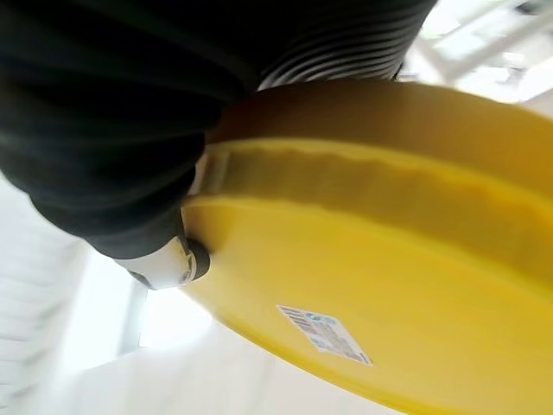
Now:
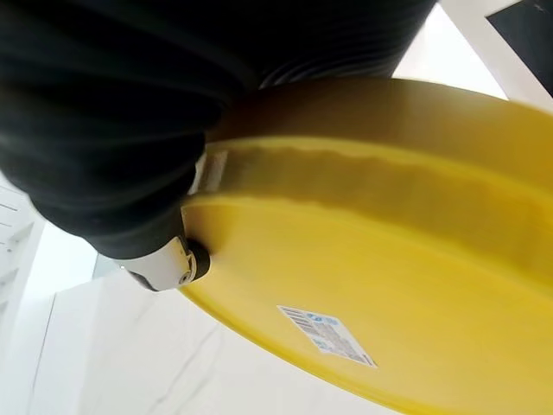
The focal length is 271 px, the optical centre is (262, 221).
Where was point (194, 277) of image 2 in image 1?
on the gripper
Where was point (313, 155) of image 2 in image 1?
moved
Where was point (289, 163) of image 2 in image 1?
moved
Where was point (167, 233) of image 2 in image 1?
on the gripper
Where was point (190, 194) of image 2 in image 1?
on the gripper
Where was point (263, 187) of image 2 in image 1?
moved
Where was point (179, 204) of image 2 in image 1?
on the gripper
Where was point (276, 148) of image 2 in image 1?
moved
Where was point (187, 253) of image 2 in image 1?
on the gripper
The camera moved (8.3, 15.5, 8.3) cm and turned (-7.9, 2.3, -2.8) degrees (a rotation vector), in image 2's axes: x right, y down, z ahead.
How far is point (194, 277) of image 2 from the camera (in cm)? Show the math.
Same point in image 1: it moves with the camera, so can't triangulate
Estimated depth: about 12.3 cm
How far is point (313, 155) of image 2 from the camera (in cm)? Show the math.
Same point in image 1: it moved, so can't triangulate
Estimated depth: about 6.0 cm
